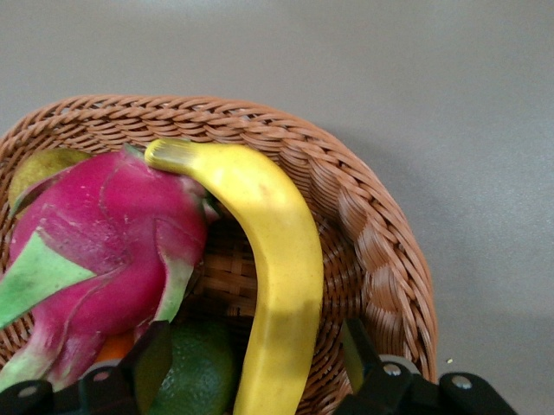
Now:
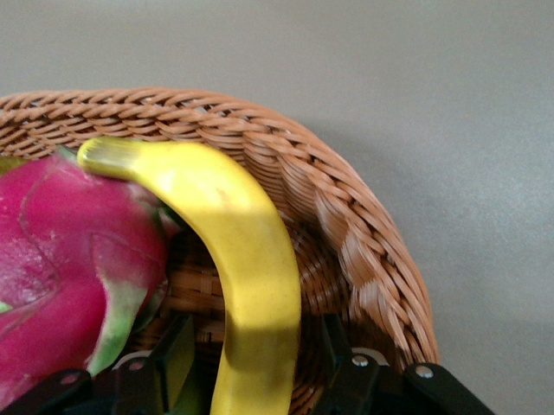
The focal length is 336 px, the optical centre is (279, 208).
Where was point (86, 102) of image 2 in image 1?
[143, 106]
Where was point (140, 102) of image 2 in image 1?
[192, 108]
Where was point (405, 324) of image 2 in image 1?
[411, 299]
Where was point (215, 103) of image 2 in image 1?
[260, 113]
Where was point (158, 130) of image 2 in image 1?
[205, 132]
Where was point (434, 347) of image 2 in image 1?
[435, 321]
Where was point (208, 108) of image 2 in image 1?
[252, 117]
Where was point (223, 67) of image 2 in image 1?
[256, 75]
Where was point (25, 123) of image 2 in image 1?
[86, 120]
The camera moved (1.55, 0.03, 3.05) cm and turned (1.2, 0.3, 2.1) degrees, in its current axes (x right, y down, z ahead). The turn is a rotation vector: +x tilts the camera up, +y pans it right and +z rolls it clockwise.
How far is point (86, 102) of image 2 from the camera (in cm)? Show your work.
In image 1: (143, 106)
Lens distortion: small
Corrected for the turn = (143, 106) rotated by (-1.2, -0.3, -2.1) degrees = (138, 118)
Disparity in x = 138 - 86 = 52 px
Pixels from centre = 138 - 279 = -141 px
Depth = (focal length · move right - pixels from centre · move ahead) / disparity = (336 · 1.55 - (-141) · 3.05) / 52 = (520.8 - (-430.05)) / 52 = 950.85 / 52 = 18.3 cm
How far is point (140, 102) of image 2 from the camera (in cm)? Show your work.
In image 1: (192, 108)
Lens distortion: small
Corrected for the turn = (192, 108) rotated by (-1.2, -0.3, -2.1) degrees = (187, 119)
Disparity in x = 187 - 140 = 47 px
Pixels from centre = 187 - 279 = -92 px
Depth = (focal length · move right - pixels from centre · move ahead) / disparity = (336 · 1.55 - (-92) · 3.05) / 47 = (520.8 - (-280.6)) / 47 = 801.4 / 47 = 17.1 cm
